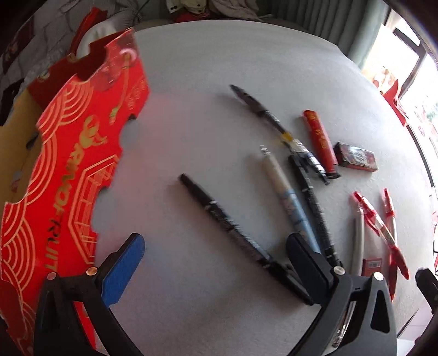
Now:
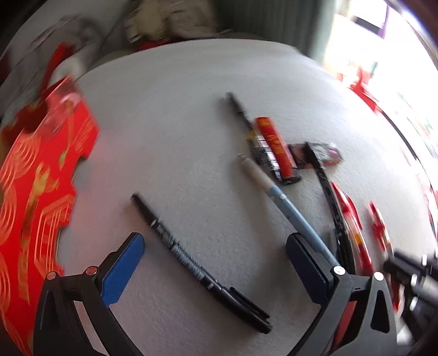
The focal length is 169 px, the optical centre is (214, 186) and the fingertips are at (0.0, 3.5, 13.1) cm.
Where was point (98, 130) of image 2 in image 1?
[149, 91]
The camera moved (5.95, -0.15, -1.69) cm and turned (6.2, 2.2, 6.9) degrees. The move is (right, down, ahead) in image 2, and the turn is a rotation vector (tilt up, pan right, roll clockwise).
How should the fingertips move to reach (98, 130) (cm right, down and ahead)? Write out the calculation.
In image 1: (149, 91)
Lens distortion: too large to triangulate
Estimated depth ≈ 16.8 cm
Right of the camera ≈ -14.7 cm
Down from the camera ≈ -7.2 cm
From the fingertips = (right, down, depth) − fingertips = (-14.7, -7.2, 16.8) − (0.0, 3.5, 13.1) = (-14.7, -10.7, 3.7) cm
Is that point where the fingertips would close? no
